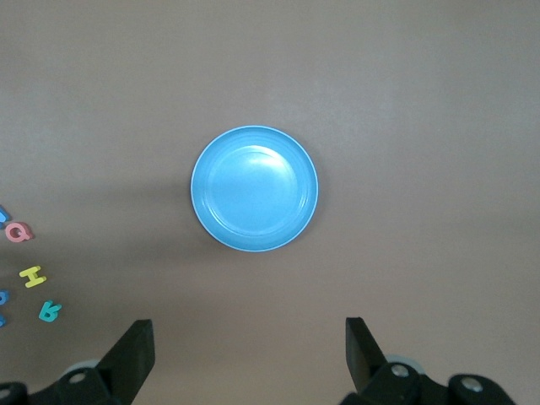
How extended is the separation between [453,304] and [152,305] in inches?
20.65

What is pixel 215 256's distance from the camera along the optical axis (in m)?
0.547

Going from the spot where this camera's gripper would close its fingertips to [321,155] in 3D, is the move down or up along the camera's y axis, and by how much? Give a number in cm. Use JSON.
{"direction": "up", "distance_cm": 13.7}

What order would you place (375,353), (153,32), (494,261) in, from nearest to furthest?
(375,353), (153,32), (494,261)

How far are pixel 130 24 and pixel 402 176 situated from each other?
0.486m

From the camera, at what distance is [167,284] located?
1.816 ft

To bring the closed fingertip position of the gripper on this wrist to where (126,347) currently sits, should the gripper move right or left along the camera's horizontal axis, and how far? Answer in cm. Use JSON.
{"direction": "left", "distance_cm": 4.4}

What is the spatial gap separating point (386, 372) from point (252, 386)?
22.12 inches

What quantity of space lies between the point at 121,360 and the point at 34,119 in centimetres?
53.9

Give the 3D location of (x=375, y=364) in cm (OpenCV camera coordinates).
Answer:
(3.6, 5.6, 11.3)

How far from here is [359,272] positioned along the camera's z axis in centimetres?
55.5

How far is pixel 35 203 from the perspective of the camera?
52.8 cm

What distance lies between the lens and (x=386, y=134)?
520mm

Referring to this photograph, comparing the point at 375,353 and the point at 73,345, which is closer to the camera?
the point at 375,353

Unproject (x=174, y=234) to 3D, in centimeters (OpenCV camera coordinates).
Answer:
(-16.1, 5.1, 54.0)

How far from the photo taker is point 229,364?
22.82 inches

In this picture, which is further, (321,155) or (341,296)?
(341,296)

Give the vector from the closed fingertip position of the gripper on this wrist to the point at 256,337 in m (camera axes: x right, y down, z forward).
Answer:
(-0.017, 0.176, 0.408)

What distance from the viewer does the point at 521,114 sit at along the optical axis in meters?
0.518

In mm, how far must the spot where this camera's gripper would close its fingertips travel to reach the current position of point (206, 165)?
377

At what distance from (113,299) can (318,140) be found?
1.436ft

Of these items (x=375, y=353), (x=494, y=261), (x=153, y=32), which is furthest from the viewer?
(x=494, y=261)

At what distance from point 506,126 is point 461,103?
85 mm

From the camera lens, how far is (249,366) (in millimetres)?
581

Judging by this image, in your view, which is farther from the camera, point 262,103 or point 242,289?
point 242,289

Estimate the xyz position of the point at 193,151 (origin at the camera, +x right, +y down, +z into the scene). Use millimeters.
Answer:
(-124, -83, 519)

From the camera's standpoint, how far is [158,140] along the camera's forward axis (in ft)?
1.692
